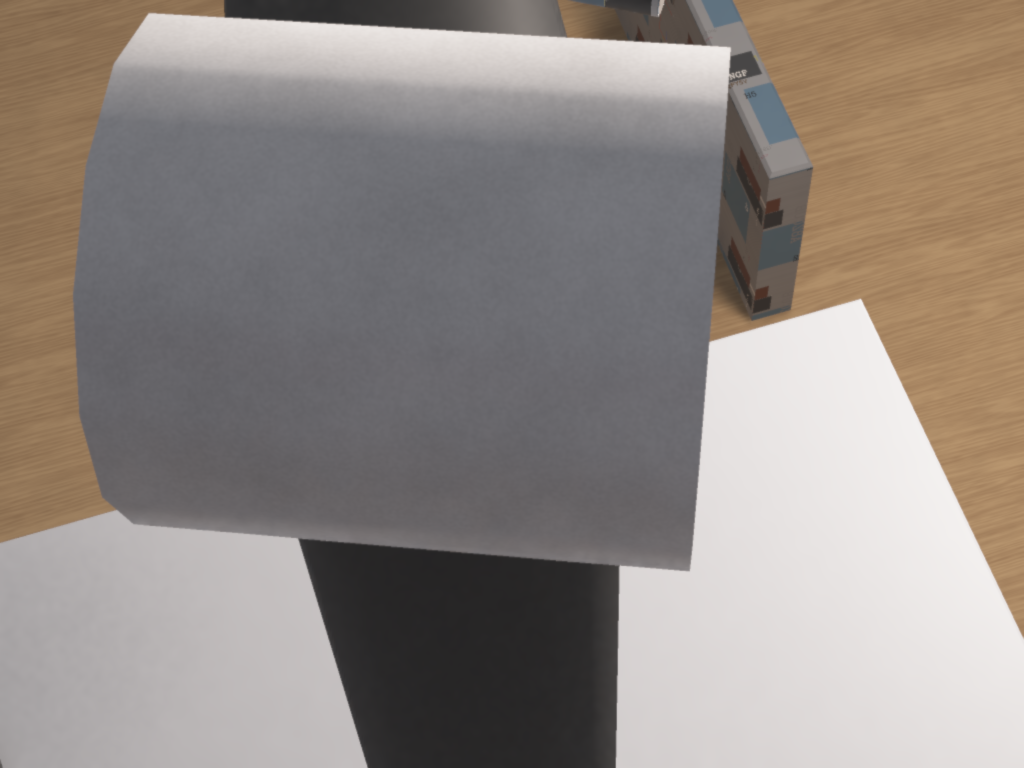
1. Who's farther from the camera here, the surface at column 575, row 476 or the surface at column 595, row 25?
The surface at column 595, row 25
2. Tell me the distance from the viewpoint to the surface at column 648, row 315.
28.9 centimetres
3. What's the 3D distance the surface at column 648, row 315 to the surface at column 507, row 465?
3.4 centimetres
